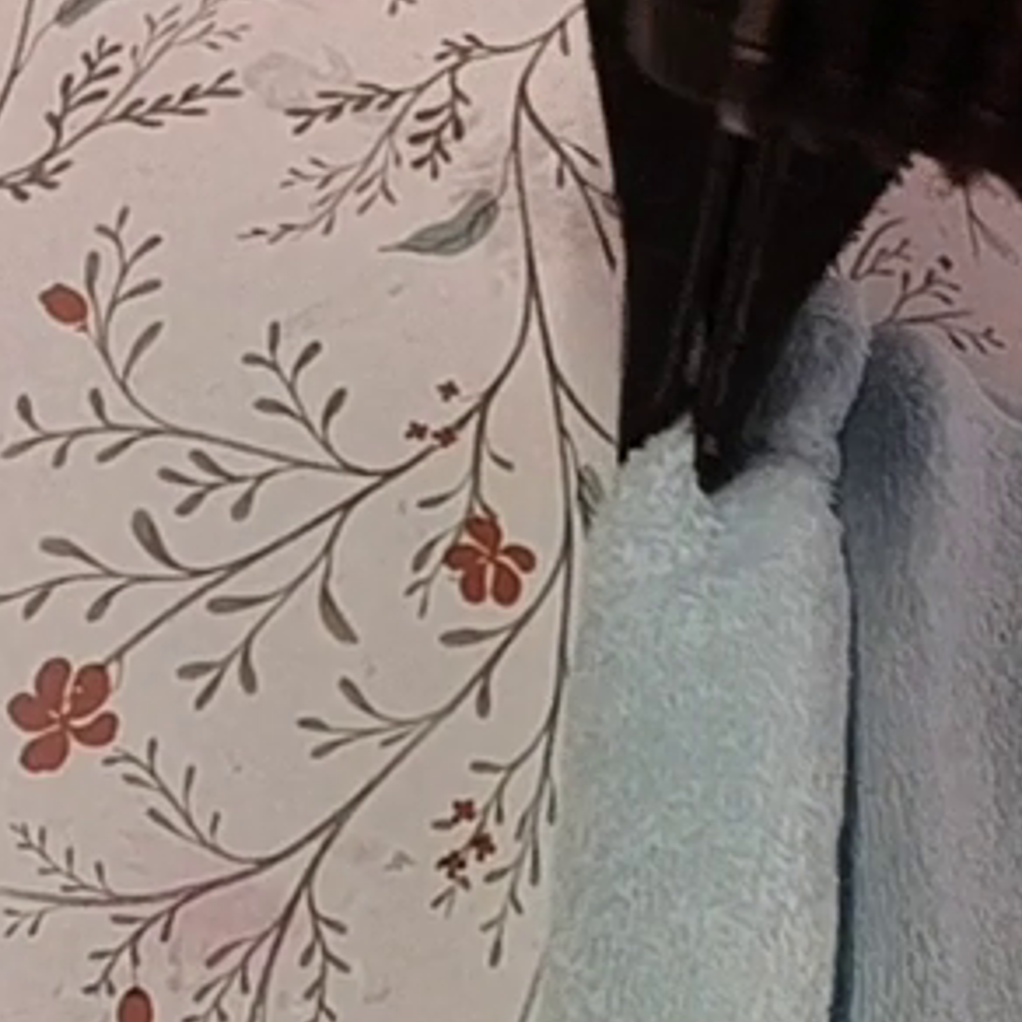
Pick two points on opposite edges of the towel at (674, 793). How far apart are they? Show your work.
True size ≈ 3.8 cm
Endpoints: (565, 789), (841, 801)
Size in the image = √((841 − 565)² + (801 − 789)²) = 276 px
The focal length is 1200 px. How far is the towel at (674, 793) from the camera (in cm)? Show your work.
Depth = focal length × true size ÷ size in the image = 1200 × 3.8 ÷ 276 = 16.5 cm
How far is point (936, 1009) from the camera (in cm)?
17.4
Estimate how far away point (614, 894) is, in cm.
15.3
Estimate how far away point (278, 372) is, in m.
0.204
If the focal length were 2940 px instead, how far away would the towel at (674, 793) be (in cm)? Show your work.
Depth = focal length × true size ÷ size in the image = 2940 × 3.8 ÷ 276 = 40.5 cm
